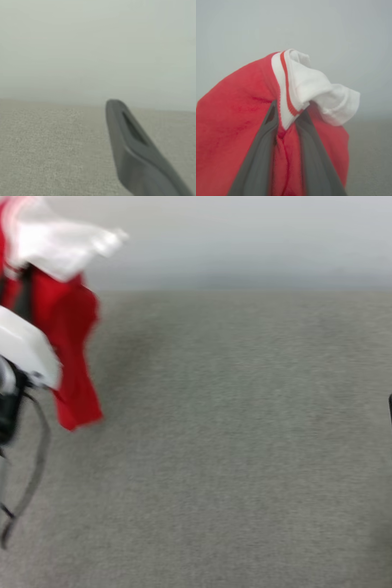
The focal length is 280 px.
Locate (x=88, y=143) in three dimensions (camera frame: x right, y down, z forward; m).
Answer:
(-0.013, 0.061, 0.370)

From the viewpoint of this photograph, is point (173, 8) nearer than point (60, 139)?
No

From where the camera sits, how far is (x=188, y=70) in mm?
612

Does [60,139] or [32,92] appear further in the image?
[32,92]

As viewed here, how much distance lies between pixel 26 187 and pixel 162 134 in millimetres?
205

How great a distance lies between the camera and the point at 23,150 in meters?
0.346

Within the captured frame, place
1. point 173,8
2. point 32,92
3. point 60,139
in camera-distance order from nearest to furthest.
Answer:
point 60,139, point 173,8, point 32,92

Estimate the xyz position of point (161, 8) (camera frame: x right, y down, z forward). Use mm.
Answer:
(120, -173, 553)

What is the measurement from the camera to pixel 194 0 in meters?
0.545

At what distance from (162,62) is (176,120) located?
0.654ft

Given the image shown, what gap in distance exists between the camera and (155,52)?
1.947 feet

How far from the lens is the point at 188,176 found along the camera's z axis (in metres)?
0.333

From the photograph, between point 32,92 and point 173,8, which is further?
point 32,92

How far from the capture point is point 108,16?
561mm

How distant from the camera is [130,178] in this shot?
8.6 centimetres

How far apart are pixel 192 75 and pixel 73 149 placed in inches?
14.32

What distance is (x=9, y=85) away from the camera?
2.111 feet

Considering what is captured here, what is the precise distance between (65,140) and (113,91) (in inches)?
11.38

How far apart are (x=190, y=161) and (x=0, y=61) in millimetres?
456

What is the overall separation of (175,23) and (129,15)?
8.8 cm

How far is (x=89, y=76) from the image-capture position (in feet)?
2.055

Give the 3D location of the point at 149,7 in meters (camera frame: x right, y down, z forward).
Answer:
(0.098, -0.176, 0.552)

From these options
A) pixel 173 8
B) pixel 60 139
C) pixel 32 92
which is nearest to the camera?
pixel 60 139
